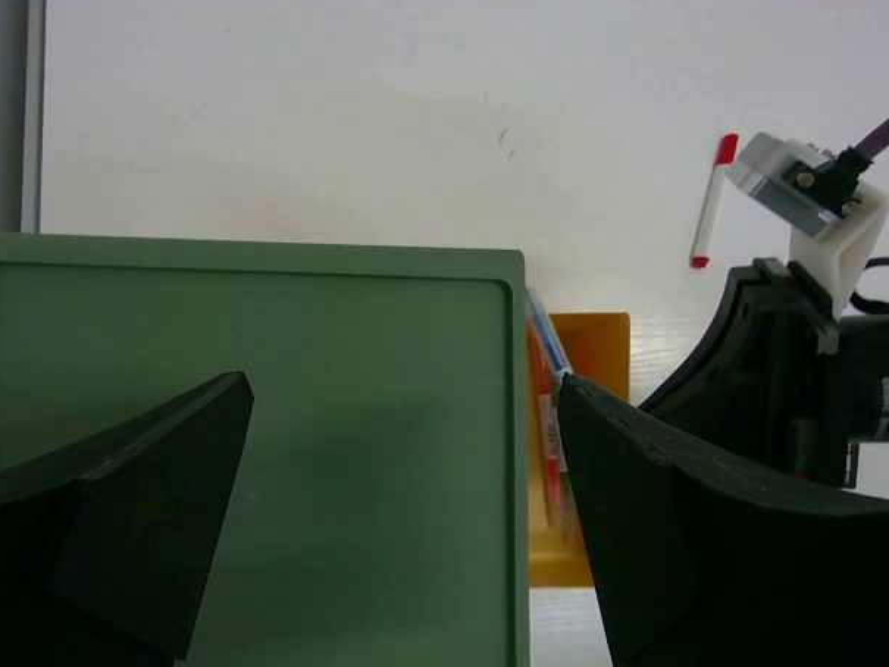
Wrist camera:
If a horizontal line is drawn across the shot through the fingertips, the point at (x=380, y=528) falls below it.
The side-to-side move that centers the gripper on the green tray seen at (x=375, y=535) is 1.1 cm to the left.
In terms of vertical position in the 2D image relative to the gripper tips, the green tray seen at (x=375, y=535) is further down.
